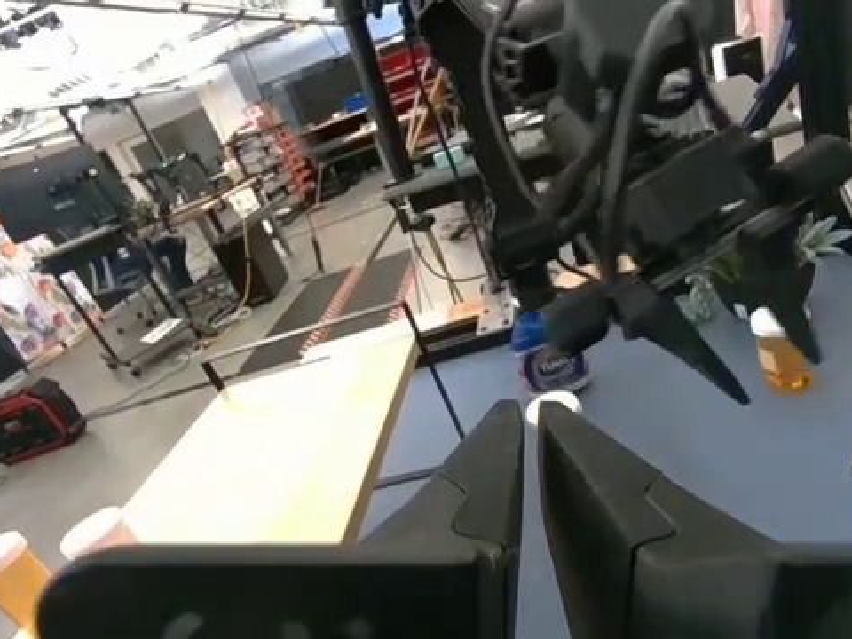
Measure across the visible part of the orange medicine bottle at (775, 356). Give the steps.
Physical span ≈ 7.3 cm
Edges: (751, 322), (801, 391)
Apparent span = sqrt((801 - 751)^2 + (391 - 322)^2) = 85 px
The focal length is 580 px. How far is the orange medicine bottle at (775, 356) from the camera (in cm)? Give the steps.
Depth = focal length * physical span / apparent span = 580 * 7.3 / 85 = 49.8 cm
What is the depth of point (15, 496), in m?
2.81
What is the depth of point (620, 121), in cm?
29.4
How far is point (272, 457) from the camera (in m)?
0.39
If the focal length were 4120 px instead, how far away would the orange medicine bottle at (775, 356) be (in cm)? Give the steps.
Depth = focal length * physical span / apparent span = 4120 * 7.3 / 85 = 353.8 cm
